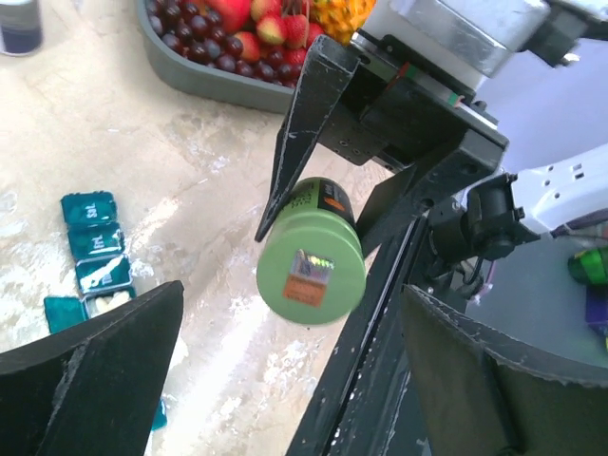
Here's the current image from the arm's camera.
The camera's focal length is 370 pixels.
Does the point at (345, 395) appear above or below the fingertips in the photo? below
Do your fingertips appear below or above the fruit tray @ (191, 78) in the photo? below
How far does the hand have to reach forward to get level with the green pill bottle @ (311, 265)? 1.9 cm
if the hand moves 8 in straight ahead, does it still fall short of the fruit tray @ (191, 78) yes
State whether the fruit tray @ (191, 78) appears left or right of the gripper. left
